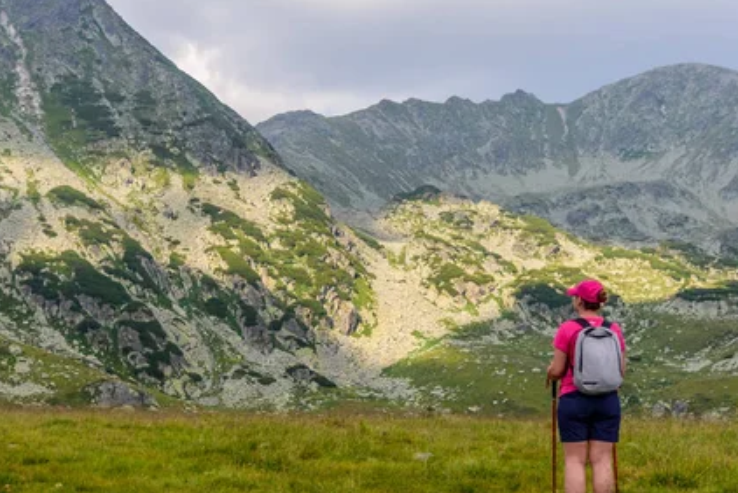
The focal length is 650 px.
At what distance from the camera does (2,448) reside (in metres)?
15.0

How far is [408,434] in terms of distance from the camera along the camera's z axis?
59.9 ft

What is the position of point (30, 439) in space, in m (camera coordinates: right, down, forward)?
(-8.84, 5.07, 16.26)

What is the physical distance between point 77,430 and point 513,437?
41.6 feet

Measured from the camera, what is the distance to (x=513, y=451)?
16.0m

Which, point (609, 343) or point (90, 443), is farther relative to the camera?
point (90, 443)

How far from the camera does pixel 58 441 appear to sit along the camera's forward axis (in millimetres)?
16326

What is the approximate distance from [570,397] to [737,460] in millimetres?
6433

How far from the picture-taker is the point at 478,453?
15.5 m

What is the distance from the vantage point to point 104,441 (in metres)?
16.6

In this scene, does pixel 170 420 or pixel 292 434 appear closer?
pixel 292 434

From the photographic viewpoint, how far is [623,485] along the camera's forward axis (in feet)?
41.1

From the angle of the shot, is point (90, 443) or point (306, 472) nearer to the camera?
point (306, 472)

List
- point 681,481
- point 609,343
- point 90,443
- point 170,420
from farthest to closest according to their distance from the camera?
point 170,420
point 90,443
point 681,481
point 609,343

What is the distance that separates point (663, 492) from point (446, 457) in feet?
15.5

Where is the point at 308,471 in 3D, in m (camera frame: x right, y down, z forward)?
(-1.28, 4.76, 13.39)

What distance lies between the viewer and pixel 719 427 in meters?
20.6

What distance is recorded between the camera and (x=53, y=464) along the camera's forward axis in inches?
540

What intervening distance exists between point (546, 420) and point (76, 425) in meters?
17.0

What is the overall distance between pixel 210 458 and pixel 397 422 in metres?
9.57

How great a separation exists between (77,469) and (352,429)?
26.7 ft

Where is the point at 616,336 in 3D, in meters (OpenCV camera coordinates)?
(3.72, 1.38, 9.89)

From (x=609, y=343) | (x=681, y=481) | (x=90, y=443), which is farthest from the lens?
(x=90, y=443)
